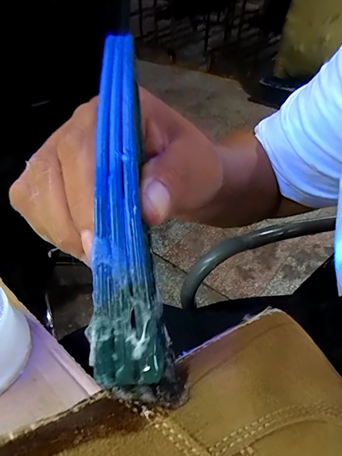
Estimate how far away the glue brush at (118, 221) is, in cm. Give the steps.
Edges: (106, 35), (161, 404)
Real span across the view: about 12.8 cm
Apparent span = sqrt((161 - 106)^2 + (404 - 35)^2) = 373 px
Focal length: about 330 px
Depth = focal length * real span / apparent span = 330 * 12.8 / 373 = 11.3 cm
